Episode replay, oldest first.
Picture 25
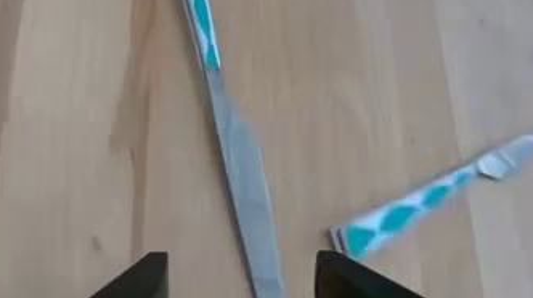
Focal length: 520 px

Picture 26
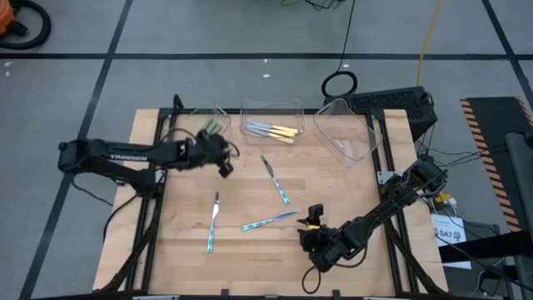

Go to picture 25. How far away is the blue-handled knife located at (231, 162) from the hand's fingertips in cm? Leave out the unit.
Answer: 8.6
